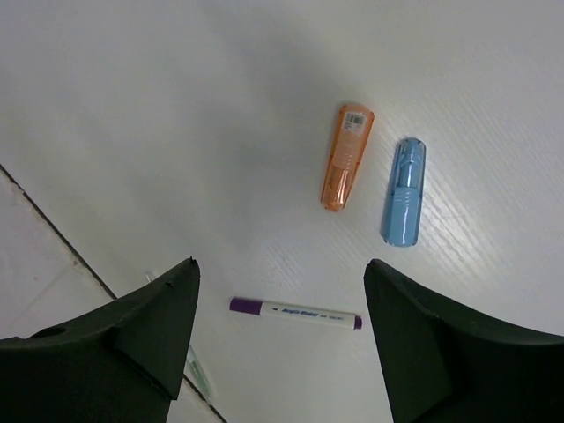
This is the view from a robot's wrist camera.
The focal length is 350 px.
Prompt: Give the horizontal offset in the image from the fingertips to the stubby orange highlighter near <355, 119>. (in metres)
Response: Something like 0.055 metres right.

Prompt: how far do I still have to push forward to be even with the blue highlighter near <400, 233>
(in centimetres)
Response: It's 8.8 centimetres.

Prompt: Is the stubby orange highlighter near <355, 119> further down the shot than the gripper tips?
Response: No.

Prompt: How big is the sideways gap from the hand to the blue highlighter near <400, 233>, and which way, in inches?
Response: About 3.7 inches right.

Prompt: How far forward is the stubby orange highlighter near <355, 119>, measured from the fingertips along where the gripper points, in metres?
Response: 0.145 metres or so.

